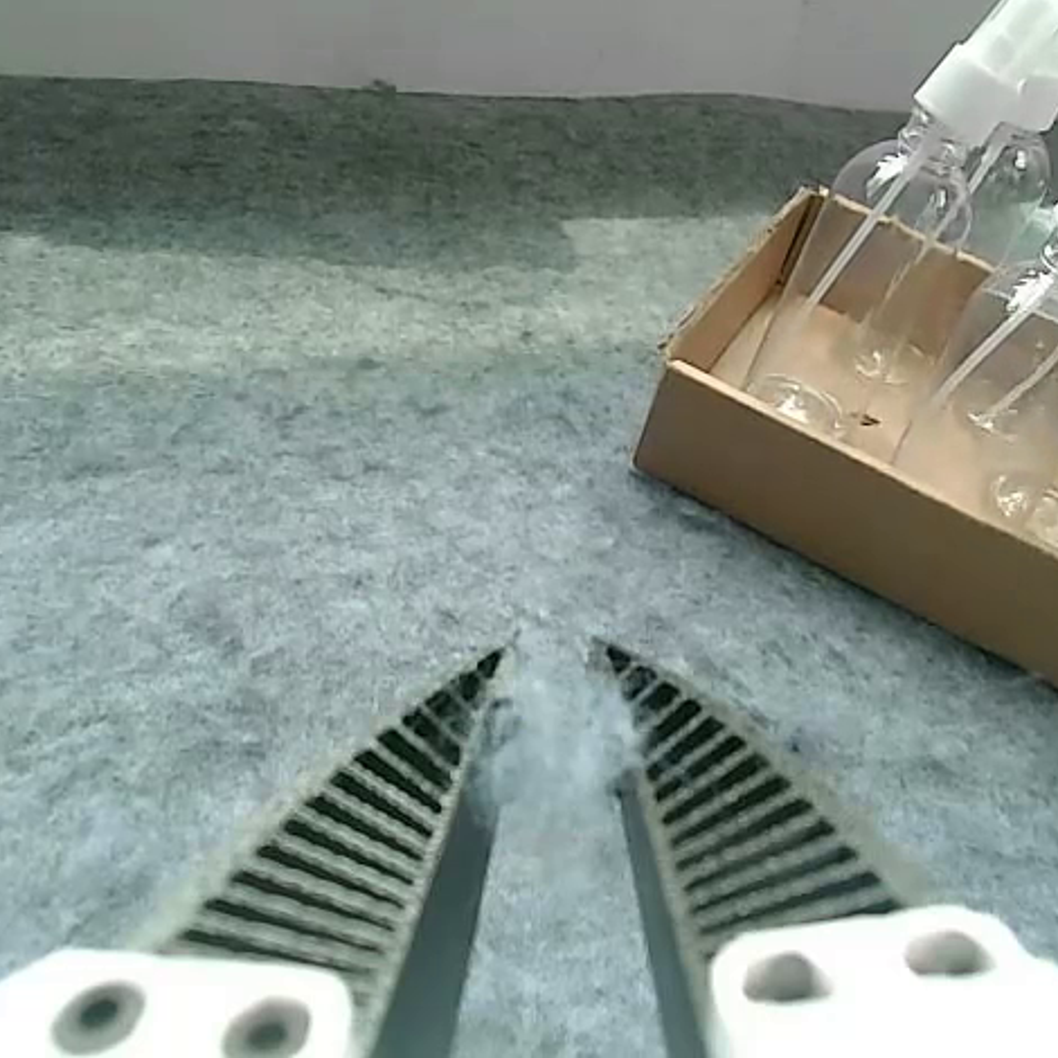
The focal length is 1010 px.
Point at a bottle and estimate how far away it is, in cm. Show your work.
Position in the image: (908, 181)
Opposite edges: (858, 156), (968, 213)
Size in pixels = √((968 − 858)² + (213 − 156)²) = 124 px
Actual size ≈ 3.6 cm
Depth = focal length × actual size ÷ size in pixels = 1010 × 3.6 ÷ 124 = 29.3 cm
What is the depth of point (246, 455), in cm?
28.3
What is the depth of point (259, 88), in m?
0.433
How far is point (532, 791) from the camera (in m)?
0.121
